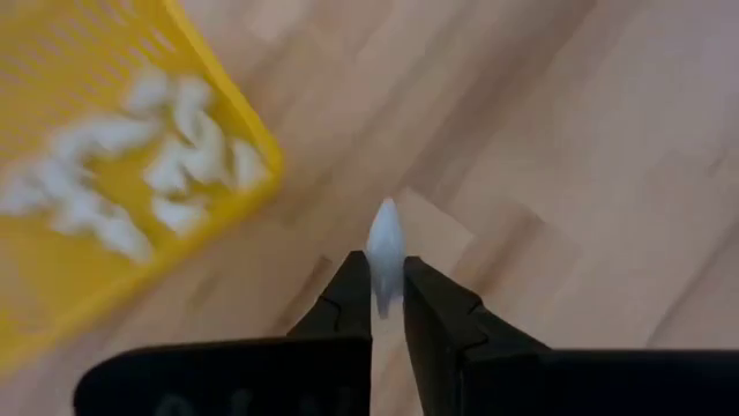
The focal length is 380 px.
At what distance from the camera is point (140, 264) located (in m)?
0.17

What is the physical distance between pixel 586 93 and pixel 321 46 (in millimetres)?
134

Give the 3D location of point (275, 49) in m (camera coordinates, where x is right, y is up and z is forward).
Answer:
(-0.049, 0.082, 0.189)

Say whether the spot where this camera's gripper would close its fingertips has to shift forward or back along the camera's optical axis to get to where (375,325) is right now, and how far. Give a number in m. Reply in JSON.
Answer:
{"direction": "forward", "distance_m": 0.067}

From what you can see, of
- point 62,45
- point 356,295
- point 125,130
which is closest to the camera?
point 356,295

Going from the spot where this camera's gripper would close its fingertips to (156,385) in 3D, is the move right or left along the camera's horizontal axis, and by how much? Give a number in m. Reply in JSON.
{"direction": "left", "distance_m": 0.030}

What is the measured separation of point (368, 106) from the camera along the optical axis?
0.19 meters

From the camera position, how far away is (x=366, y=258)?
10.3cm

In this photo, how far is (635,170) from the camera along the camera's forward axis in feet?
0.59

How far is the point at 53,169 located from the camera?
173 millimetres

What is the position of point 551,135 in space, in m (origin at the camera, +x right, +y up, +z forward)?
(0.088, 0.037, 0.182)

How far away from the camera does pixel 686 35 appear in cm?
18.4

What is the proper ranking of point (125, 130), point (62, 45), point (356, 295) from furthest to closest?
1. point (125, 130)
2. point (62, 45)
3. point (356, 295)

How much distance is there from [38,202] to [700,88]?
12.65 inches

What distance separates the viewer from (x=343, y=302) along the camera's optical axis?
0.07 metres

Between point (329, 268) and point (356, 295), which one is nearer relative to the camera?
point (356, 295)

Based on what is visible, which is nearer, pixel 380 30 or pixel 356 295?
pixel 356 295

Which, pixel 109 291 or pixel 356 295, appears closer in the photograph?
pixel 356 295

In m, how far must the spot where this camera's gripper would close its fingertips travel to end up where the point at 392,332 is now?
0.08

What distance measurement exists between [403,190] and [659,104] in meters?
0.13

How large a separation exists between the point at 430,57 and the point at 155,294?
17.8 centimetres

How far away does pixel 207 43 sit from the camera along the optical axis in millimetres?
190

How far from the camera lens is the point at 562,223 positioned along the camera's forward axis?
17.8cm

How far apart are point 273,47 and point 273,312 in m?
0.13

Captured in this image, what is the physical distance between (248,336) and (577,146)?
183 millimetres

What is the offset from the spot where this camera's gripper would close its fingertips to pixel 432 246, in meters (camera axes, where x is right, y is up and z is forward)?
(0.019, 0.002, 0.069)

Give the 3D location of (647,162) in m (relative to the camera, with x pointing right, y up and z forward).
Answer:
(0.134, 0.024, 0.180)
